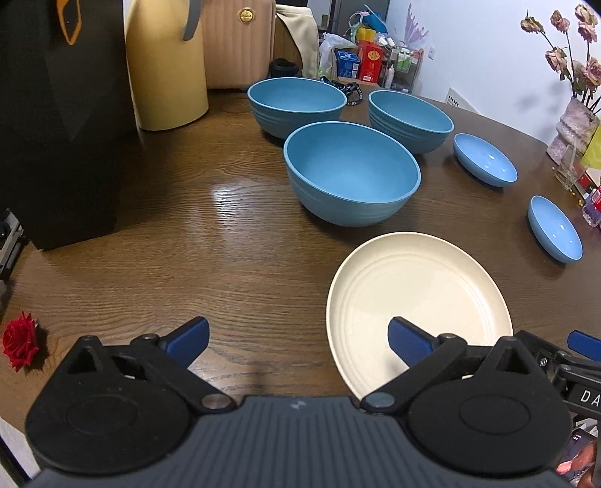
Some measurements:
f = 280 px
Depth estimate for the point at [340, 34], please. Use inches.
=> around 88.7 inches
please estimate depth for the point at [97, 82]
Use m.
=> around 0.212 meters
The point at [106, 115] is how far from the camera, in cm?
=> around 25.4 centimeters
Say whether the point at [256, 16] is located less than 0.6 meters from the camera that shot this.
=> yep
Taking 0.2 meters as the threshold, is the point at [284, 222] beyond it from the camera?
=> yep
